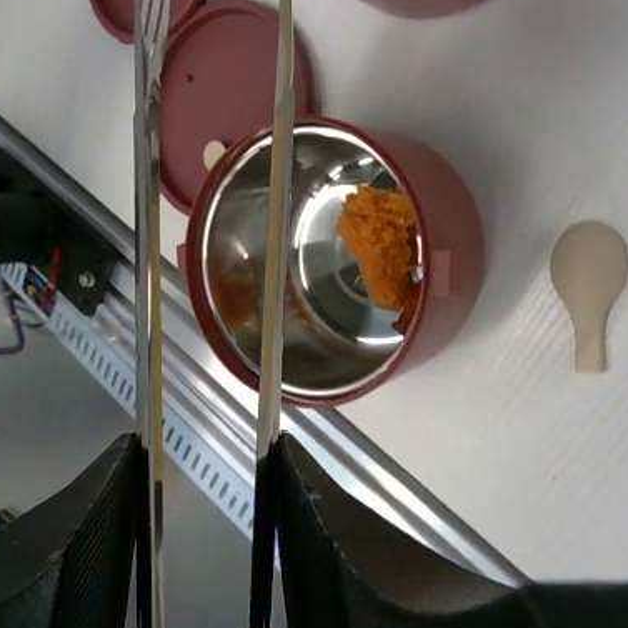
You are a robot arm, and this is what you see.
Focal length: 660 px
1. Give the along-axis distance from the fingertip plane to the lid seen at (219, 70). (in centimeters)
approximately 35.6 cm
